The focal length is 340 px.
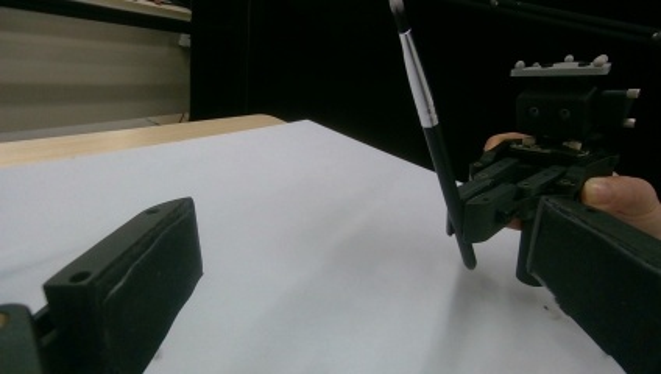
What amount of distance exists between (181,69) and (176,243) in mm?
1892

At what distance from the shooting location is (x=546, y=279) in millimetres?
84

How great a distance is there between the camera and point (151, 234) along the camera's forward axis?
0.070 meters

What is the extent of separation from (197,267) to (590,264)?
0.092 metres

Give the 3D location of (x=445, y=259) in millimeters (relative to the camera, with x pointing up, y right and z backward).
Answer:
(-74, 116, -339)

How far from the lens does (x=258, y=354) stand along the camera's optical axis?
19.1 cm

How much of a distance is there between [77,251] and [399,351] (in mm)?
224

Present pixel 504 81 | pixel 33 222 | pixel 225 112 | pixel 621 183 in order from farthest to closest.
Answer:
pixel 225 112, pixel 504 81, pixel 33 222, pixel 621 183

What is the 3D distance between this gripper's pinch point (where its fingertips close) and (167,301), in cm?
6.3

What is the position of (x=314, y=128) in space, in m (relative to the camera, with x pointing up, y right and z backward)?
(0.107, -0.029, -0.624)

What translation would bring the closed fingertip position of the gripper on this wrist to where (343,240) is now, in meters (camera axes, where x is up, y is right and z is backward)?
(-0.045, 0.003, -0.208)

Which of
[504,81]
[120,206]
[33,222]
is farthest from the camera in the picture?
[504,81]

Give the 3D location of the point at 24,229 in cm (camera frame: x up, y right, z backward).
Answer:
(-3.0, -20.8, -22.8)

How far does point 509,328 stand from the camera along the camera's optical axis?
0.270 meters

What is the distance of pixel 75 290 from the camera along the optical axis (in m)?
0.052

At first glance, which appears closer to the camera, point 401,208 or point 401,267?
point 401,267

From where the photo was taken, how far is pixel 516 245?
406mm

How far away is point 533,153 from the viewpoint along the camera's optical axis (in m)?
0.225

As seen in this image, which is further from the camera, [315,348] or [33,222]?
[33,222]

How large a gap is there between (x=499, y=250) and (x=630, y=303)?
0.357 m

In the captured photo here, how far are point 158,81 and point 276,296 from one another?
1716 millimetres

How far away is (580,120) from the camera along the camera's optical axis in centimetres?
20.8

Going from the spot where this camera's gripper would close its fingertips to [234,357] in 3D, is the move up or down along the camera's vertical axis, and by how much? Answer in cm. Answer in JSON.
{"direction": "down", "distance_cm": 8.9}

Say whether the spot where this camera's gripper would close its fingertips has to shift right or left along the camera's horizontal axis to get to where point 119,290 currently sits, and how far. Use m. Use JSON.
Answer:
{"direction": "left", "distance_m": 0.047}

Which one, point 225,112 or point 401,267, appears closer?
point 401,267

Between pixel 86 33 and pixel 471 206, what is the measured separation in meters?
1.608

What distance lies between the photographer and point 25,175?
279 mm
